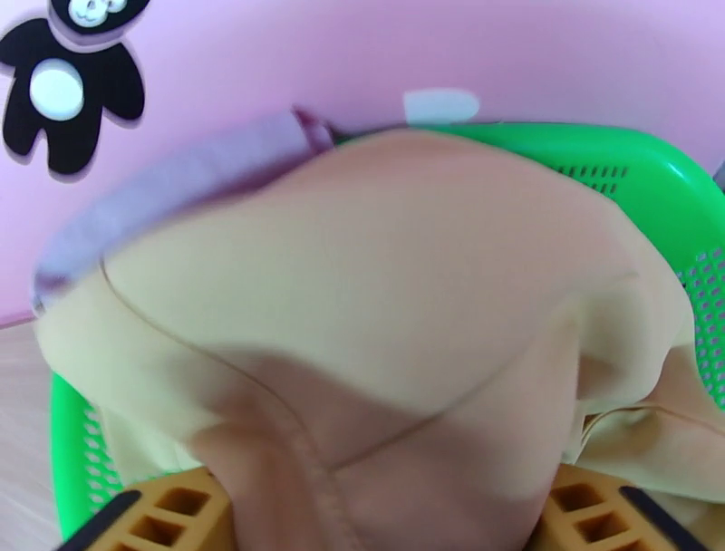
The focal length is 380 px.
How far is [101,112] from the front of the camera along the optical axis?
119 millimetres

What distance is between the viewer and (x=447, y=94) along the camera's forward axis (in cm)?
14.5

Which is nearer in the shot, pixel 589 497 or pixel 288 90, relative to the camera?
pixel 589 497

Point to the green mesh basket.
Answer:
[634,154]

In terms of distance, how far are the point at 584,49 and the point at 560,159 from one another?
5.6cm

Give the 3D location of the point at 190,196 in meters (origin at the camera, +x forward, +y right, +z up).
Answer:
(0.137, -0.075, 0.036)

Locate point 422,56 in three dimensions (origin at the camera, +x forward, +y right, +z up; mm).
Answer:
(127, 18, 89)

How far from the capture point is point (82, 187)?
6.14 inches

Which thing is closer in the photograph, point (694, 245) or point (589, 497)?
point (589, 497)

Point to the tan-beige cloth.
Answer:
(381, 298)

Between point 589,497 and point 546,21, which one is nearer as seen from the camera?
point 589,497

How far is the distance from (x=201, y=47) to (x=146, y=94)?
0.034 meters

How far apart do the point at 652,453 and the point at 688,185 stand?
0.136 metres

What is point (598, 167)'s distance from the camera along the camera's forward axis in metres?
0.157

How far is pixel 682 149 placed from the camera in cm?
16.7

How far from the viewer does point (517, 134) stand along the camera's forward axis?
0.155 meters

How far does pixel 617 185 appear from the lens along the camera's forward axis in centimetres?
16.3

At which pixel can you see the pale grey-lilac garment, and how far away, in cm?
(172, 190), 13.6 cm

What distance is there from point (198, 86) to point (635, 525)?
0.627ft

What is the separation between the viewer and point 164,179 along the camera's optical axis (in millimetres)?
136
